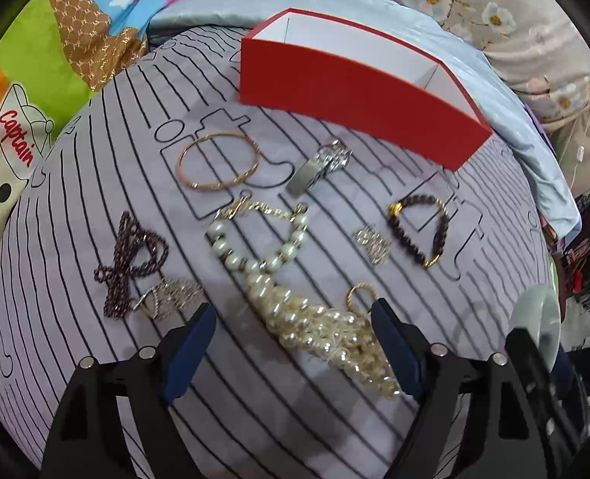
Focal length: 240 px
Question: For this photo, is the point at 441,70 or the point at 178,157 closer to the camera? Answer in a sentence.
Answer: The point at 178,157 is nearer.

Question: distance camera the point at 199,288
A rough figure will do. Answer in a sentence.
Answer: It's about 5 in away.

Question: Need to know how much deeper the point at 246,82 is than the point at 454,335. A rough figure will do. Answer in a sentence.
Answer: It's 1 in deeper.

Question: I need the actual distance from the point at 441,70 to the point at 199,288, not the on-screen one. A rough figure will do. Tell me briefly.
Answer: About 15 in, straight-line.

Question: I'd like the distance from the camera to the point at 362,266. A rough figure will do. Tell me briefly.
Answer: Looks like 6 in.

